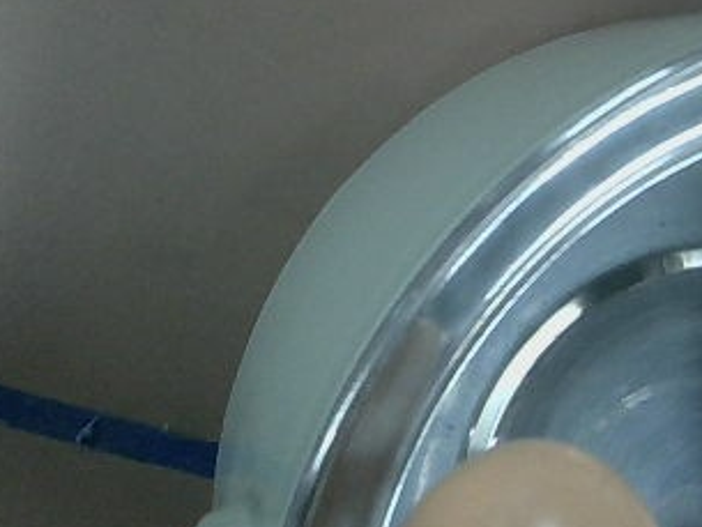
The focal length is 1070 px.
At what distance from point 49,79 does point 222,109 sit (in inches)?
1.75

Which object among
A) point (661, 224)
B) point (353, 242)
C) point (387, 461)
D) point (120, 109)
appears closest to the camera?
point (387, 461)

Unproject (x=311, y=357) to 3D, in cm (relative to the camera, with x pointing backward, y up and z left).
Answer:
(-19.7, -1.7, 0.7)

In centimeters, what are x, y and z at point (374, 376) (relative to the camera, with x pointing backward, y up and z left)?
(-16.8, -1.8, -0.4)

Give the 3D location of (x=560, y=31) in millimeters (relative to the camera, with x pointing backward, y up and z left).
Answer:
(-296, 66, -59)

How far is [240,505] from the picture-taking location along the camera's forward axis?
0.20 metres

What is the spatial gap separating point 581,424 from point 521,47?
10.5cm

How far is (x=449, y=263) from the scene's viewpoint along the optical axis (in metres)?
0.17

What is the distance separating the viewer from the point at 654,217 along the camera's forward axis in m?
0.26

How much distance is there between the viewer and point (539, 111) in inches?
7.32

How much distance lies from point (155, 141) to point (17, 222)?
0.134 feet

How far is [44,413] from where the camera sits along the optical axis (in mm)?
291

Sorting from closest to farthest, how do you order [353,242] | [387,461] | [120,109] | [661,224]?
[387,461] → [353,242] → [661,224] → [120,109]

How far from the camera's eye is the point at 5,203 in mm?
284

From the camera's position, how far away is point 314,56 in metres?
0.29

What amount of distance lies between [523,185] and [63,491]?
180mm

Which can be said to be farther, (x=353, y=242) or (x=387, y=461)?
(x=353, y=242)

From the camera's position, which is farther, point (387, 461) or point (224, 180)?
point (224, 180)

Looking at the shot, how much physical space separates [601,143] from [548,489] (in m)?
0.06

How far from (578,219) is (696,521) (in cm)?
13.9

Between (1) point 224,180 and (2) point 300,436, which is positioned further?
(1) point 224,180

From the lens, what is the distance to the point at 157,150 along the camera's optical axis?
28.7 centimetres

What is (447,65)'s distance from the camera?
11.53 inches
